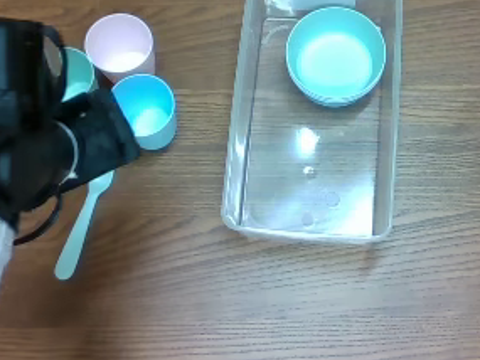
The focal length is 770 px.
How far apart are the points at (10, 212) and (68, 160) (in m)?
0.12
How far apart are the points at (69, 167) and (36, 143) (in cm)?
10.1
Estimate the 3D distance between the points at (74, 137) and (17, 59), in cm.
10.5
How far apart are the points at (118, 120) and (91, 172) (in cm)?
5.0
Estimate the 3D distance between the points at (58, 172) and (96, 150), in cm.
5.0
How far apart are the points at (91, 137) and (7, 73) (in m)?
0.13
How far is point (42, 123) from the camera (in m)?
0.58
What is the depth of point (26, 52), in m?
0.53
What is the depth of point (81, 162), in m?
0.62
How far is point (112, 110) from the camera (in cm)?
64.7
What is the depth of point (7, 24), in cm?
51.2
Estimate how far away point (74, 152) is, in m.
0.61
